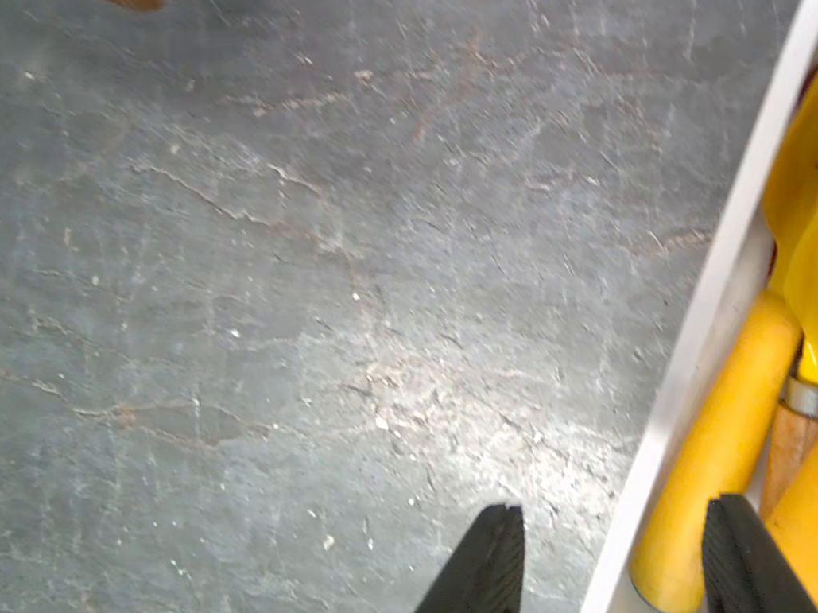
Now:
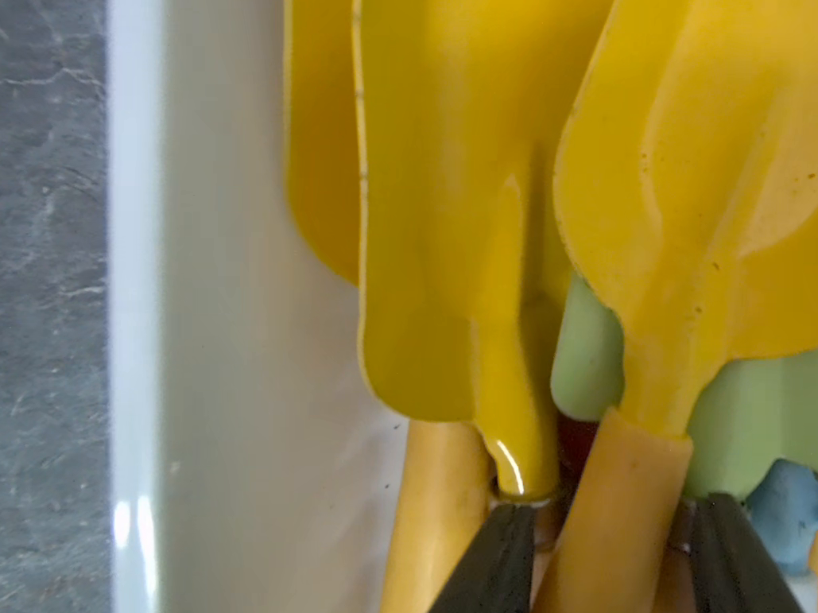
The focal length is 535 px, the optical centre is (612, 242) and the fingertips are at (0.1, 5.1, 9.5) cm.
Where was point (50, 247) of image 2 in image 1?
[529, 154]
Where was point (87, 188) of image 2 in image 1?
[562, 124]
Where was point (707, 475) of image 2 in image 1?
out of view
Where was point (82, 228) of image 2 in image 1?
[551, 147]
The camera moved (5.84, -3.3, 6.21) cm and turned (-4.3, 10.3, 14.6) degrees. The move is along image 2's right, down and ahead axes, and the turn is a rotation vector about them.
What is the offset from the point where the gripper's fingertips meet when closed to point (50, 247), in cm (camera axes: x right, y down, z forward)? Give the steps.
Match in image 1: (529, 154)
Lens distortion: small
With the camera's turn undone = (529, 154) rotated by (4.3, -10.3, -14.6) degrees = (399, 145)
Parallax in x = 399 - 50 = 349 px
Pixels from centre = 399 - 612 = -213 px
Depth = (focal length * move right - pixels from centre * move ahead) / parallax = (535 * 5.84 - (-213) * 6.21) / 349 = (3124.4 - (-1322.73)) / 349 = 4447.13 / 349 = 12.7 cm
Right of the camera = (x - centre x) * depth / focal length = (50 - 612) * 12.7 / 535 = -13.3 cm
Down from the camera = (y - centre y) * depth / focal length = (247 - 242) * 12.7 / 535 = 0.1 cm
From the fingertips = (right, down, depth) - fingertips = (-13.3, 0.1, 12.7) - (0.1, 5.1, 9.5) = (-13.4, -5.0, 3.2) cm
Between the fingers? no
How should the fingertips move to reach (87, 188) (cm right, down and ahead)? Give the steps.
Match in image 1: (562, 124)
Lens distortion: small
With the camera's turn undone = (562, 124) rotated by (4.3, -10.3, -14.6) degrees = (426, 106)
Parallax in x = 426 - 87 = 339 px
Pixels from centre = 426 - 612 = -186 px
Depth = (focal length * move right - pixels from centre * move ahead) / parallax = (535 * 5.84 - (-186) * 6.21) / 339 = (3124.4 - (-1155.06)) / 339 = 4279.46 / 339 = 12.6 cm
Right of the camera = (x - centre x) * depth / focal length = (87 - 612) * 12.6 / 535 = -12.4 cm
Down from the camera = (y - centre y) * depth / focal length = (188 - 242) * 12.6 / 535 = -1.3 cm
From the fingertips = (right, down, depth) - fingertips = (-12.4, -1.3, 12.6) - (0.1, 5.1, 9.5) = (-12.5, -6.4, 3.1) cm
Between the fingers? no
